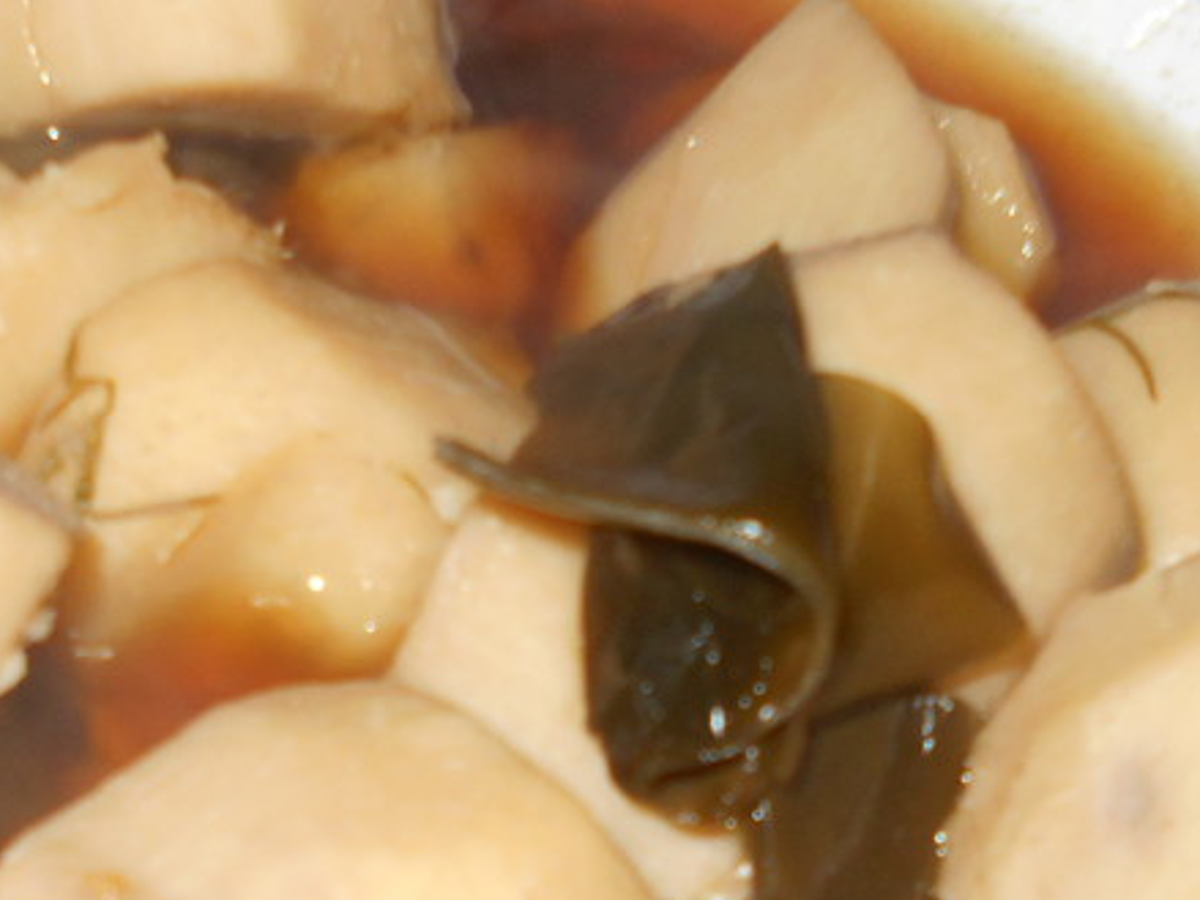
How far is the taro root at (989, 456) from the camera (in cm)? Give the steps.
Opposite edges: (836, 246), (1113, 584)
Actual span ≈ 4.0 cm
Apparent span = √((1113 - 836)² + (584 - 246)²) = 437 px
Focal length ≈ 2460 px
Distance from the camera = focal length × actual span / apparent span = 2460 × 4.0 / 437 = 22.5 cm
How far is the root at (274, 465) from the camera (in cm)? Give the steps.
Opposite edges: (28, 444), (514, 444)
Actual span ≈ 4.4 cm
Apparent span = 514 - 28 = 486 px
Distance from the camera = focal length × actual span / apparent span = 2460 × 4.4 / 486 = 22.3 cm
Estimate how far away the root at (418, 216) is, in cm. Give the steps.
Opposite edges: (283, 194), (586, 194)
Actual span ≈ 3.2 cm
Apparent span = 586 - 283 = 303 px
Distance from the camera = focal length × actual span / apparent span = 2460 × 3.2 / 303 = 26.0 cm
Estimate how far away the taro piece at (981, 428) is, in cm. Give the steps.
Opposite edges: (842, 244), (1117, 583)
Actual span ≈ 4.0 cm
Apparent span = √((1117 - 842)² + (583 - 244)²) = 437 px
Distance from the camera = focal length × actual span / apparent span = 2460 × 4.0 / 437 = 22.5 cm
